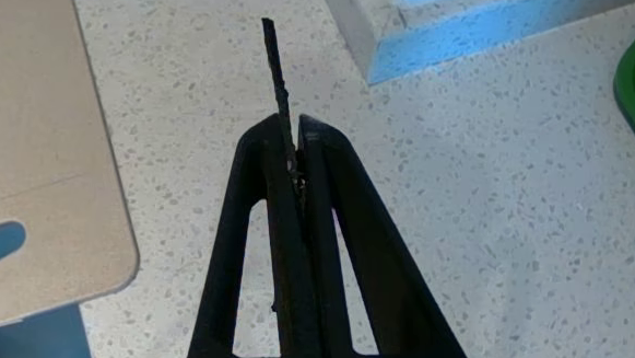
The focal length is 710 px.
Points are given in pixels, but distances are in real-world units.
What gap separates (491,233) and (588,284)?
4.8 centimetres

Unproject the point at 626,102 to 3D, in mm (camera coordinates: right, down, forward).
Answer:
(154, -39, 376)

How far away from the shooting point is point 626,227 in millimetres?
356

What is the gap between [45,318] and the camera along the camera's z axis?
1.075 ft

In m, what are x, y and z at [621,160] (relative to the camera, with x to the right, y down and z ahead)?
(0.149, -0.009, 0.371)

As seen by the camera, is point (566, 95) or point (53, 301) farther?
point (566, 95)

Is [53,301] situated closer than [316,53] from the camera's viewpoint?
Yes

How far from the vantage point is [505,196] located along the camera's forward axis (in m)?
0.358

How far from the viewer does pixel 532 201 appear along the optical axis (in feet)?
1.174

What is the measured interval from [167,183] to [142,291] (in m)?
0.056

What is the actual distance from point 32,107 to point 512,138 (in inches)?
9.77

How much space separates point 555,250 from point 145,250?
7.64 inches

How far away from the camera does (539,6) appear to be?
1.236 feet

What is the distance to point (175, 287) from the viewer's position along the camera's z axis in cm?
32.3

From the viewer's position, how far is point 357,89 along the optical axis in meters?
0.376

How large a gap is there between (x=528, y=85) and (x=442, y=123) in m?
0.053

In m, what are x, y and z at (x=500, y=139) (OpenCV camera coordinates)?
(0.090, -0.020, 0.371)

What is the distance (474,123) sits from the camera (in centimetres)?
37.4

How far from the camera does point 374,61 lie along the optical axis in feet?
1.182
